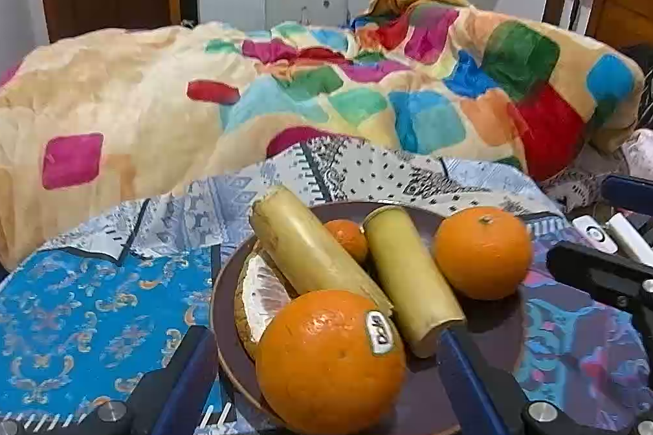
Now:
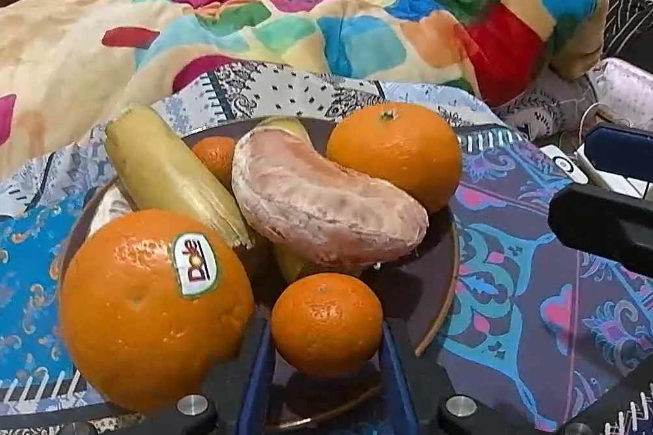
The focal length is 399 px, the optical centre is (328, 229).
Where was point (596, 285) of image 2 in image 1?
[620, 347]
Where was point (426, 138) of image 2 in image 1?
[513, 242]
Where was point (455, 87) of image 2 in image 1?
[507, 164]
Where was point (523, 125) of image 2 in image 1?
[562, 198]
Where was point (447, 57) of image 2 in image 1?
[501, 136]
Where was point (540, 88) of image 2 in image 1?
[579, 163]
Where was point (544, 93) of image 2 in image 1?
[582, 168]
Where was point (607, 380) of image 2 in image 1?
[625, 418]
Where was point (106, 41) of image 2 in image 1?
[190, 93]
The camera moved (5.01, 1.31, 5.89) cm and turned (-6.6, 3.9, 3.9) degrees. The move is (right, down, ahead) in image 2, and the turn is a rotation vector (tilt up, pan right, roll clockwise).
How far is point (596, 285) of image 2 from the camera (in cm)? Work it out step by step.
In image 1: (620, 347)
Lens distortion: too large to triangulate
Depth ≈ 18.6 cm
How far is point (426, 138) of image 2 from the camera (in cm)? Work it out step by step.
In image 1: (513, 242)
Lens distortion: too large to triangulate
Depth ≈ 16.7 cm
